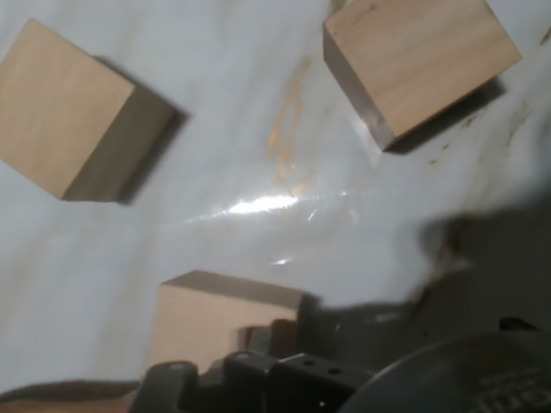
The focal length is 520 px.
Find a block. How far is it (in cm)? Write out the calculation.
Location: (69, 122)
Edges: (29, 178), (102, 64)
Apparent span = sqrt((102 - 29)^2 + (178 - 64)^2) = 135 px
Actual span: about 5.9 cm
Distance = focal length * actual span / apparent span = 520 * 5.9 / 135 = 22.7 cm
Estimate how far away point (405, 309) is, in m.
0.27
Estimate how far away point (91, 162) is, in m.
0.23
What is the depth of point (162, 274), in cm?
28.4
